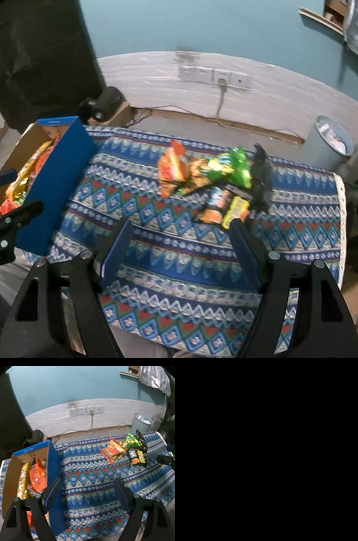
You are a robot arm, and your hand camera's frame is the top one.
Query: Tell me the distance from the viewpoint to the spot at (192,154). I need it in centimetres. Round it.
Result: 36 cm
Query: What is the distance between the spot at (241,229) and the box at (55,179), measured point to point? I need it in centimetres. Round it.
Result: 35 cm
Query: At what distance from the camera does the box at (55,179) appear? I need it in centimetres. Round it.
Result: 28 cm
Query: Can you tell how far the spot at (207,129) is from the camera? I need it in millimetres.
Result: 902 mm
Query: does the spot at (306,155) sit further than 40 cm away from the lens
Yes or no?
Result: Yes
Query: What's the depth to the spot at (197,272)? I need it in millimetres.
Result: 255 mm
